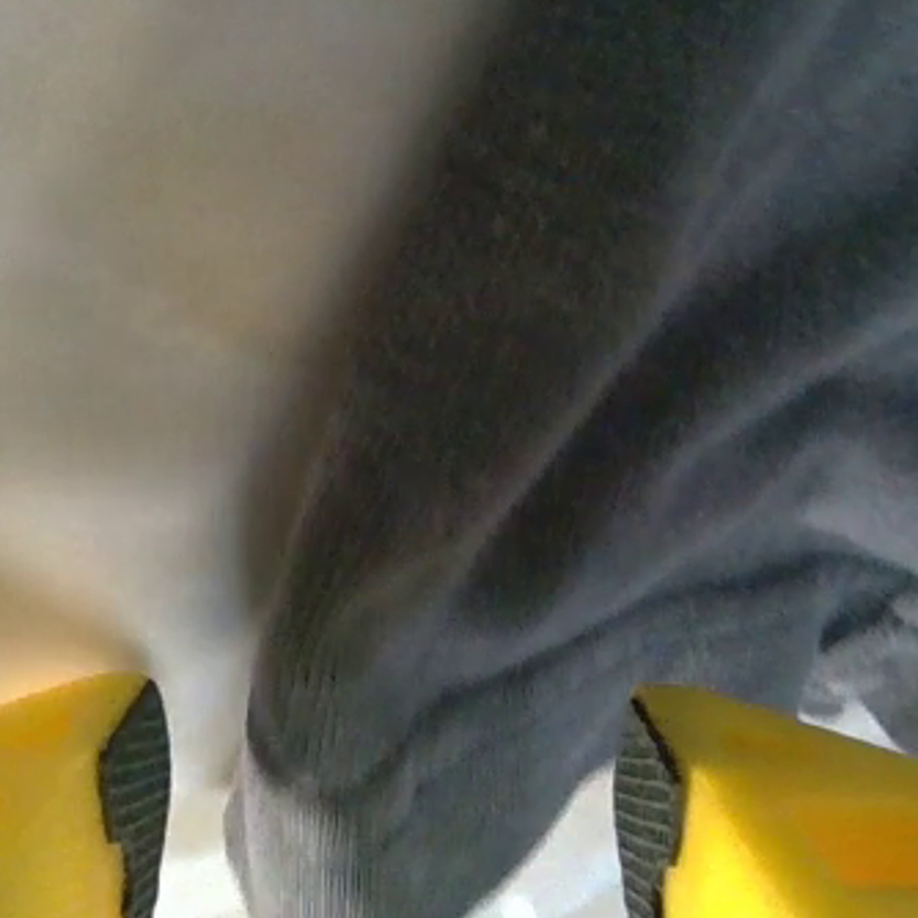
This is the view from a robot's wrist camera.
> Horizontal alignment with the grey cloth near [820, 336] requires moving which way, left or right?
right
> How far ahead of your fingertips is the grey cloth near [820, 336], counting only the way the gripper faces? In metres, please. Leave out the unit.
0.016
